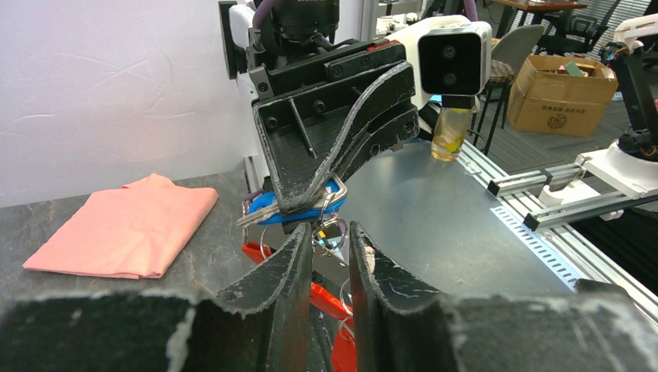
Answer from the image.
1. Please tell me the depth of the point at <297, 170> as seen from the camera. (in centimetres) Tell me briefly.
About 16.6 cm from the camera.
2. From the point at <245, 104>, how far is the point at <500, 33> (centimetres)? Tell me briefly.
It's about 428.2 cm.
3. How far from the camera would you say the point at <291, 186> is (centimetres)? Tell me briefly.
Close to 15.7 cm.
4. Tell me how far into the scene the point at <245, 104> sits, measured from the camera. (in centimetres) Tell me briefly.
The camera is 74.1 cm from the point at <245, 104>.
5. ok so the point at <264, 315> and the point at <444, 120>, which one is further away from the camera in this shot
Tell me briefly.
Probably the point at <444, 120>.
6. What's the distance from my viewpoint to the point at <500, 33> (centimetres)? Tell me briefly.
About 401.4 cm from the camera.
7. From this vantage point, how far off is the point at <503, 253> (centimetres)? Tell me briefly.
I'd say 60.1 cm.
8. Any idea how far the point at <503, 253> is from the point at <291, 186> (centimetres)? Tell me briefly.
I'd say 56.3 cm.
